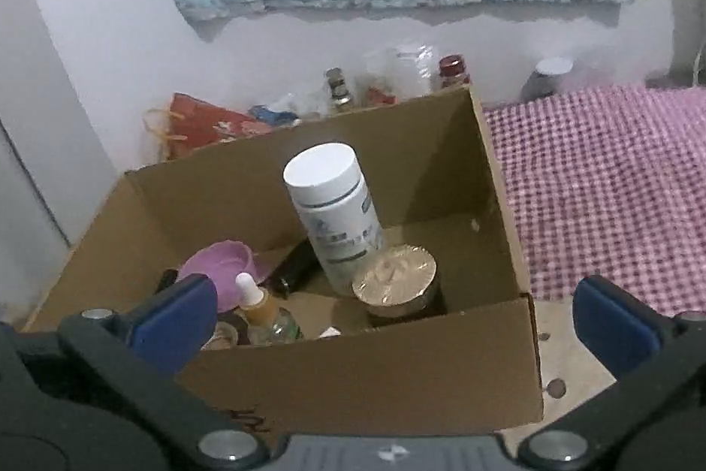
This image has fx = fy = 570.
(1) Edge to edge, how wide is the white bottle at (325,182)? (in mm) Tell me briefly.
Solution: Around 47 mm across.
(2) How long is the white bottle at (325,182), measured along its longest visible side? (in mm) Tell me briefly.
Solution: 84 mm.
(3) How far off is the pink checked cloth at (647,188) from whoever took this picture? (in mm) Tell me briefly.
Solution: Close to 411 mm.
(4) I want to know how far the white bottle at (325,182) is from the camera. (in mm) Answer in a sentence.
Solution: That's 349 mm.
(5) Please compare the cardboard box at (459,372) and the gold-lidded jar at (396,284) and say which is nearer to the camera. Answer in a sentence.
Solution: The cardboard box sits closer.
